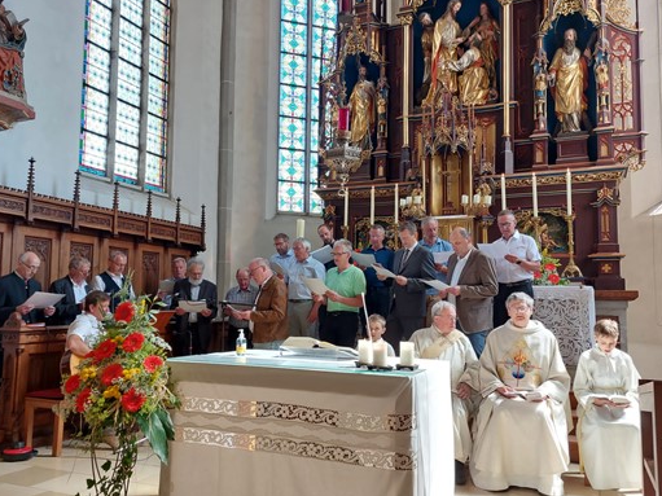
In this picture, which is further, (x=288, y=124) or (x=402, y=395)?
(x=288, y=124)

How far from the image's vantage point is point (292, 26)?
1333 centimetres

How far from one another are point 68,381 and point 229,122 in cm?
949

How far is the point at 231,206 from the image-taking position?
11.9 meters

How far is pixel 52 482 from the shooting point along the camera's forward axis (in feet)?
13.9

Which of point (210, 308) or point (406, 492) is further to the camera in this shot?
point (210, 308)

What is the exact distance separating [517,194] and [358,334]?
3.74 meters

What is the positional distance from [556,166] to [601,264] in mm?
1520

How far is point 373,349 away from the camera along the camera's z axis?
3.10m

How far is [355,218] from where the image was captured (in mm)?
9636

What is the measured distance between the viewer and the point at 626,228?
10.5 metres

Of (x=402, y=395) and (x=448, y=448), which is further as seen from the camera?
(x=448, y=448)

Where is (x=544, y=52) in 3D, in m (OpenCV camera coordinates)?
(3.13, -2.87, 8.89)

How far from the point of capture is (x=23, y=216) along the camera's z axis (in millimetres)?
6668

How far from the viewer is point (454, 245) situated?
5459mm

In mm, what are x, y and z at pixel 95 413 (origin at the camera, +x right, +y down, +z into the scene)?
(-1232, 867, 3063)

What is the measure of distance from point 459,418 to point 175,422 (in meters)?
2.37

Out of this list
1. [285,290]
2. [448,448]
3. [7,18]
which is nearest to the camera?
[448,448]

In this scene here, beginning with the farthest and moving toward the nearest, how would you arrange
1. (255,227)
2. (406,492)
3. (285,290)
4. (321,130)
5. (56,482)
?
(255,227), (321,130), (285,290), (56,482), (406,492)

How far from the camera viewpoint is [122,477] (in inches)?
122

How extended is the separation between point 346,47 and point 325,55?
9.86ft

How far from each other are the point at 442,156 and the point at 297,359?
6.02m

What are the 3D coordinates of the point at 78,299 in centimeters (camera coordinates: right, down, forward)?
(-271, 56, 629)
